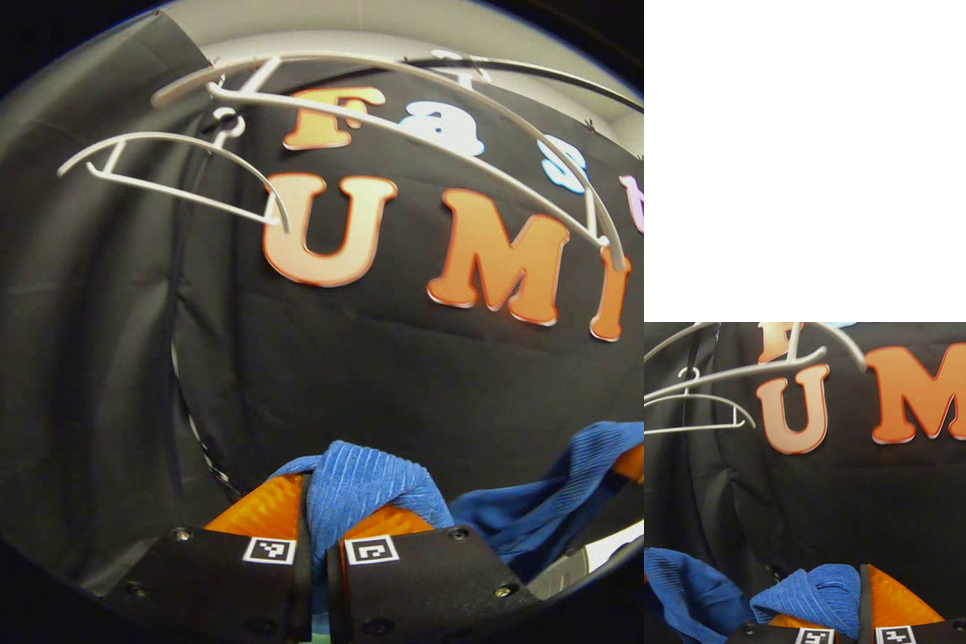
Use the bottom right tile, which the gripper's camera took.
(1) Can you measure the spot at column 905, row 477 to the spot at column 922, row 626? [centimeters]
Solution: It's about 53.7 centimeters.
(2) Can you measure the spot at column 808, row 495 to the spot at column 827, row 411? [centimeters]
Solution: It's about 32.7 centimeters.
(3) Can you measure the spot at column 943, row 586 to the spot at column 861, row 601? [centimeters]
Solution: It's about 67.6 centimeters.
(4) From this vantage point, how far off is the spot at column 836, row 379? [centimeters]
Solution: That's 59.7 centimeters.
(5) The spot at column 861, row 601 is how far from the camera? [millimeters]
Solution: 93 millimeters, roughly.
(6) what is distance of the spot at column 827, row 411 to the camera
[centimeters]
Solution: It's 63.8 centimeters away.
